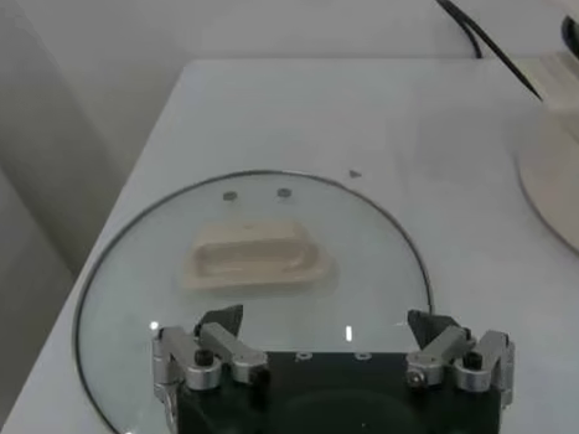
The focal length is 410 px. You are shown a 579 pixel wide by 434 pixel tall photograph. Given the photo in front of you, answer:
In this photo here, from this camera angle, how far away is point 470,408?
0.435 feet

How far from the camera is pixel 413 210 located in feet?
1.311

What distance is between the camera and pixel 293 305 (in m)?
0.325

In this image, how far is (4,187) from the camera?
65.2 cm

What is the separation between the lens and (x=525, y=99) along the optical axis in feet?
1.739

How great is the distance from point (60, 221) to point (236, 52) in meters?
0.551

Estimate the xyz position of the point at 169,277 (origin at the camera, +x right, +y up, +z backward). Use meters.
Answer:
(-0.101, -0.051, -0.347)

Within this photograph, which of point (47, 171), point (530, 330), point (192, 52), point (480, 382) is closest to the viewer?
point (480, 382)

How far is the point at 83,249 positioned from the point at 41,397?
73.0 centimetres

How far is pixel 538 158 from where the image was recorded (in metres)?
0.381

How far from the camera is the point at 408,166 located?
44.4 centimetres

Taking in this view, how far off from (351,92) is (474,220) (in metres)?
0.258

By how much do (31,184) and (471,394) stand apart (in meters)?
0.889

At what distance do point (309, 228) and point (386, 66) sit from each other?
0.347 m

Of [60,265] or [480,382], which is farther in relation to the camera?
[60,265]

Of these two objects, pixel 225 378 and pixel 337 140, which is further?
pixel 337 140

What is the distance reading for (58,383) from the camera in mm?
293

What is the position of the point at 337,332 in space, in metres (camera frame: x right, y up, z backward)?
(0.037, -0.088, -0.308)

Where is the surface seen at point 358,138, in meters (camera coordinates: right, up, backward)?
(0.083, 0.093, -0.483)

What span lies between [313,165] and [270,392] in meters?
0.333

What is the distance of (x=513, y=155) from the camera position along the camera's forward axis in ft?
1.478

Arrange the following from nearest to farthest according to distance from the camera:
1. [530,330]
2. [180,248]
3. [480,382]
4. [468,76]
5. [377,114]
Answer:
[480,382] < [530,330] < [180,248] < [377,114] < [468,76]

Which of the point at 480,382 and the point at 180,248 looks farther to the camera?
the point at 180,248
